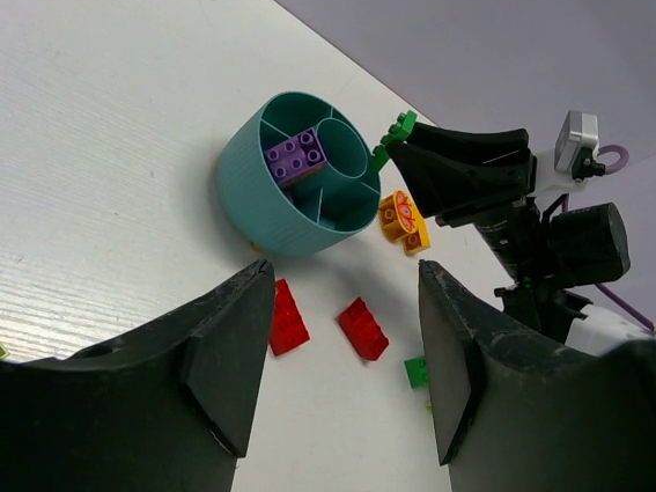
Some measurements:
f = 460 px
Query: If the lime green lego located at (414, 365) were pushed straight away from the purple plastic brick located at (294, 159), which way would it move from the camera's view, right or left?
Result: Right.
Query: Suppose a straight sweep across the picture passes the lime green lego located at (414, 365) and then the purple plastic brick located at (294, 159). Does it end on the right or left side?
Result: Left.
